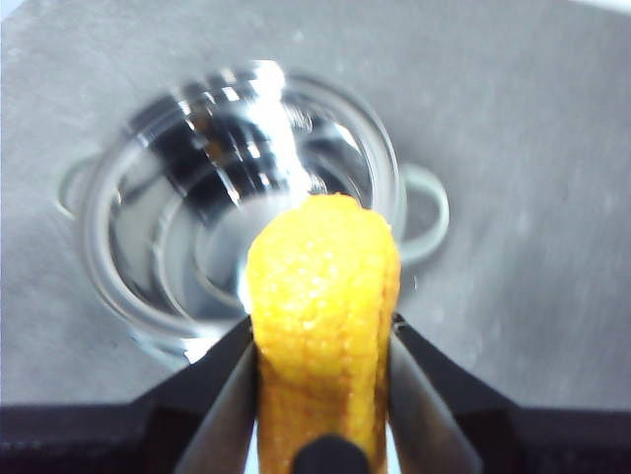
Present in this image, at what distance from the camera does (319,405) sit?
0.313 ft

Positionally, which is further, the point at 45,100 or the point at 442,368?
the point at 45,100

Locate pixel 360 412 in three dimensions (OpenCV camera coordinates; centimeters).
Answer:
(0.8, 3.8, 9.6)

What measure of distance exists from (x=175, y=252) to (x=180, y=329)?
0.140 meters

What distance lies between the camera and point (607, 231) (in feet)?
1.358

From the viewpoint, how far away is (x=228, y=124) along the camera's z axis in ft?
1.306

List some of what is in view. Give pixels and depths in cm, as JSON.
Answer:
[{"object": "corn", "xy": [323, 326], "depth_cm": 9.4}, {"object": "open steamer", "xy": [242, 201], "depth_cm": 44.5}]

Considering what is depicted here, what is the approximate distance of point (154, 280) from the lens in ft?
1.229

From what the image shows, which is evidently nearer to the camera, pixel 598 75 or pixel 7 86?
pixel 598 75

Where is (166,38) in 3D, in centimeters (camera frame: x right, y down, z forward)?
(-21.3, -26.7, 60.4)

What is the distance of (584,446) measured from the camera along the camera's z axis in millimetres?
54

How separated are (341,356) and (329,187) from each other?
1.102ft

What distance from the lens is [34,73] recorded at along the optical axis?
59.9 cm

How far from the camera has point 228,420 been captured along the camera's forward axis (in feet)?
0.306

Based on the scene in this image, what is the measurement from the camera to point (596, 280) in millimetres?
396

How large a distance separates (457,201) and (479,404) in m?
0.384

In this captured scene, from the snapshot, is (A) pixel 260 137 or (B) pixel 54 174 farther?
(B) pixel 54 174

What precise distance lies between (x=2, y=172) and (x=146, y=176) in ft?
0.909
